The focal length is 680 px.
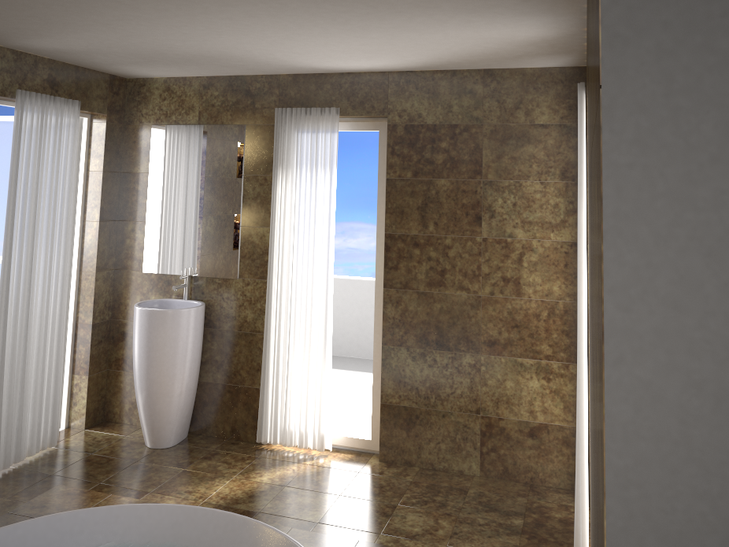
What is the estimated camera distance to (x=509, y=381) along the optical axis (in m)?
4.37

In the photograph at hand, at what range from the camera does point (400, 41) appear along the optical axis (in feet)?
11.3

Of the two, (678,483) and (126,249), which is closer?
(678,483)

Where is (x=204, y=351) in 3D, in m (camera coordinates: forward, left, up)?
(5.00, 1.11, -0.52)

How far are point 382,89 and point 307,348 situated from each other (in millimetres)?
1786

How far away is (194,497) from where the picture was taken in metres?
4.14

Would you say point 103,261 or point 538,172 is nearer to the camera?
point 538,172

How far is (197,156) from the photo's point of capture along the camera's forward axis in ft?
16.0

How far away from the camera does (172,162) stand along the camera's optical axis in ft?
16.2

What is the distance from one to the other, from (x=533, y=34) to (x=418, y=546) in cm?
256

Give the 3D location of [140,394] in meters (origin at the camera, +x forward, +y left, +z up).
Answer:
(4.72, 1.44, -0.75)

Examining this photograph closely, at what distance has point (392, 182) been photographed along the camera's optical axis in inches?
175

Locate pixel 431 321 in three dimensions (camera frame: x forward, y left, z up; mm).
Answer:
(4479, -421, -290)

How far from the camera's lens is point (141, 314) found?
4620 millimetres

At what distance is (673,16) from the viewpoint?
0.45 m

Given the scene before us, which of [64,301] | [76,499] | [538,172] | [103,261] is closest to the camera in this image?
[76,499]

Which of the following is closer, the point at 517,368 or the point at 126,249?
the point at 517,368

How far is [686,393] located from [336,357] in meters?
6.99

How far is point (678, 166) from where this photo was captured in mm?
460

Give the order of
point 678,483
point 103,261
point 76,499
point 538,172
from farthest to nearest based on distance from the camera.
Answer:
point 103,261 → point 538,172 → point 76,499 → point 678,483

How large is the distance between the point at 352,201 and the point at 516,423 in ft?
50.6

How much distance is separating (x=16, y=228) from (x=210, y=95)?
5.00ft

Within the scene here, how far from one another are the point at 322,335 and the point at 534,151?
1.82 meters
